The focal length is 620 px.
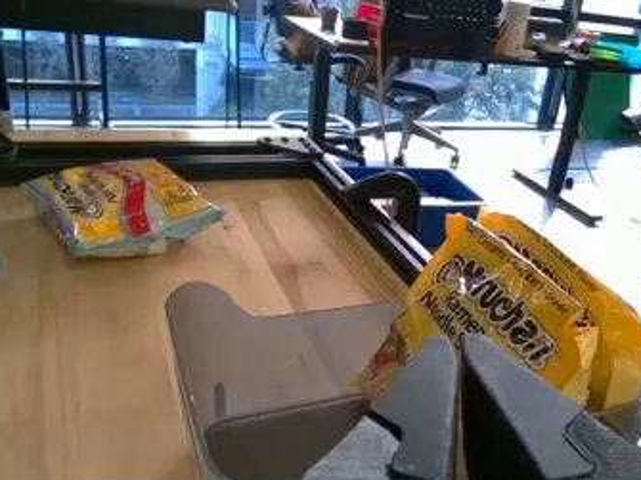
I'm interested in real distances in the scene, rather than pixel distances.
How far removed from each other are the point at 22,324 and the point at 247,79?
131.30 inches

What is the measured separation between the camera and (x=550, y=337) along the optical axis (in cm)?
23.3

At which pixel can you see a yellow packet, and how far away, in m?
[527, 318], 0.246 m

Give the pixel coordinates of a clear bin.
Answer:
(242, 389)

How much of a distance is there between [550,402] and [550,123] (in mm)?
4644

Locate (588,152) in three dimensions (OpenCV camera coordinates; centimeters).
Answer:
(183.2, -60.5, 404.7)

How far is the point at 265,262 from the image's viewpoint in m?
0.500

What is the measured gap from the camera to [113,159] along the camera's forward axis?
656 millimetres

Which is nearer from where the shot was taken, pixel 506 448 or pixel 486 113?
pixel 506 448

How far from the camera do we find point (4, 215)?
543 mm

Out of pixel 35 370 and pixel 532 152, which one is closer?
pixel 35 370

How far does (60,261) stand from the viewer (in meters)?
0.479

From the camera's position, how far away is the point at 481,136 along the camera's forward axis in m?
4.152

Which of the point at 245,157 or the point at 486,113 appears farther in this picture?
the point at 486,113

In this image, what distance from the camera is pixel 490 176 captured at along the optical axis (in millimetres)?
3450

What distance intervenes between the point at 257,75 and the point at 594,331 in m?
3.521

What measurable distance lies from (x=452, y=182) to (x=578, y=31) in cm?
107.1

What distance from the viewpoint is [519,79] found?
4161 millimetres

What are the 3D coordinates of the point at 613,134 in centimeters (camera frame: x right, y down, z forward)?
(215.5, -77.9, 433.3)
